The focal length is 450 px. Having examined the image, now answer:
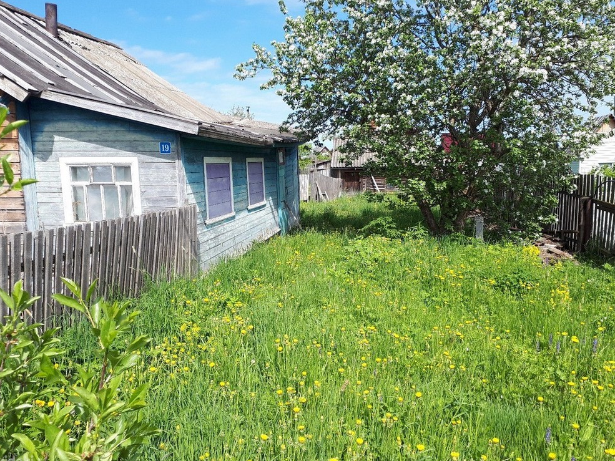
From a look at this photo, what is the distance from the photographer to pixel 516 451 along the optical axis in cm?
293

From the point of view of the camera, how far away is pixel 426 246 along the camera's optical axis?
30.9 feet

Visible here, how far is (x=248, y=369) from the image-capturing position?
12.8 feet

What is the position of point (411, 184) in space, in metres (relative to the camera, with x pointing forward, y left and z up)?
(10.17, -2.33, 1.02)

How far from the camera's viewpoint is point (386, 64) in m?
10.1

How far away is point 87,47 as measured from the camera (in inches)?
398

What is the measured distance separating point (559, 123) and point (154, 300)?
9220 mm

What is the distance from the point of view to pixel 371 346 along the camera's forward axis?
445 centimetres

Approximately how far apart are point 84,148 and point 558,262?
8.47 m

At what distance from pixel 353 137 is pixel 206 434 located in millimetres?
8744

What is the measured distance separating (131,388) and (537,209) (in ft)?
33.5

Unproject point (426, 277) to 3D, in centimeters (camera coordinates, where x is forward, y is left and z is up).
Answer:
(709, -185, -73)

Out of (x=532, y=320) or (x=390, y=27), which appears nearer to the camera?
(x=532, y=320)

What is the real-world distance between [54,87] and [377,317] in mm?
5923

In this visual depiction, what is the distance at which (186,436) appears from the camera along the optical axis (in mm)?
2894

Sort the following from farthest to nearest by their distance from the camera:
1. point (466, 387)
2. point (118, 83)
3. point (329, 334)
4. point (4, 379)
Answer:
1. point (118, 83)
2. point (329, 334)
3. point (466, 387)
4. point (4, 379)

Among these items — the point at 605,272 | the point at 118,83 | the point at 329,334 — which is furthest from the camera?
the point at 118,83

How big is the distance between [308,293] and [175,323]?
72.3 inches

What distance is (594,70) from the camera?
30.6 ft

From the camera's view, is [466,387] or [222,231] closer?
[466,387]

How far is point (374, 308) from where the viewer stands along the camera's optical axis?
5.55 meters

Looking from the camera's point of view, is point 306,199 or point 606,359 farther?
point 306,199

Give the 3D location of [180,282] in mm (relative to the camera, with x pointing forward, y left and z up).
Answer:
(6469, 1825, -743)
